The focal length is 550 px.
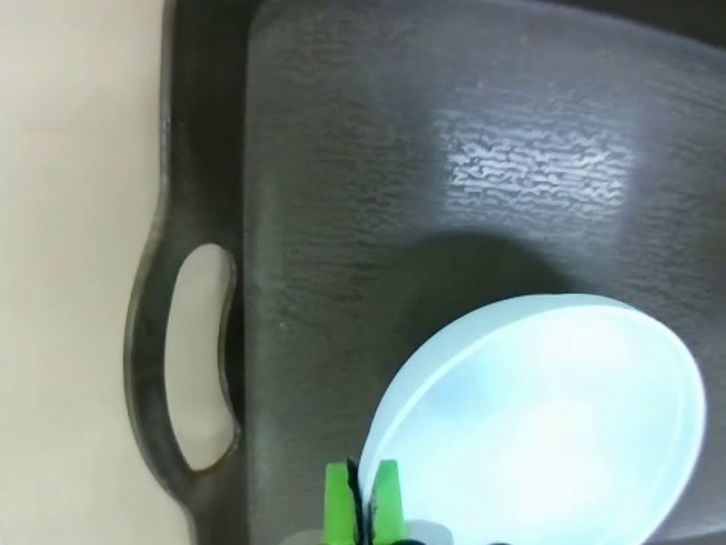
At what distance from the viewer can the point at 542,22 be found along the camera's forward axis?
158 millimetres

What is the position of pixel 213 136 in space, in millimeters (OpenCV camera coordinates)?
(-44, -41, 157)

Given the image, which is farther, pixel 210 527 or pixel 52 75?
pixel 210 527

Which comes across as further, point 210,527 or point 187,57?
point 210,527

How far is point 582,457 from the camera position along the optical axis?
178 mm

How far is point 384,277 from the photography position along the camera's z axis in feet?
0.594

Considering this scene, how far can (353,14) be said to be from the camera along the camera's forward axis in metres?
0.151

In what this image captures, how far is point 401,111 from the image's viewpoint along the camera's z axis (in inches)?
6.41

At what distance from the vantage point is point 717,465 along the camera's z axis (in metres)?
0.241

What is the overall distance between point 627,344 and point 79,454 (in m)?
0.200

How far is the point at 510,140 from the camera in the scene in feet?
0.558

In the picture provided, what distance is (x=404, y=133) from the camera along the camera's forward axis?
6.51 inches

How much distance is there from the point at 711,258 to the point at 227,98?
0.194 meters

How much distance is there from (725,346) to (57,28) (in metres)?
0.288

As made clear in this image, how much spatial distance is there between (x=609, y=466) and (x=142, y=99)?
0.198 metres

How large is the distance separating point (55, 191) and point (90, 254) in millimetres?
24

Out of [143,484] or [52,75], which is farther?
[143,484]

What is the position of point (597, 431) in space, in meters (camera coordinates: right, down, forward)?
(0.082, 0.054, 0.174)

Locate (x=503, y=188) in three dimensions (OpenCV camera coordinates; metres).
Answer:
(0.046, -0.028, 0.175)

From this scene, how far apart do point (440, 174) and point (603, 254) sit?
0.229 feet

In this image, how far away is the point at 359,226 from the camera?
17.4 cm
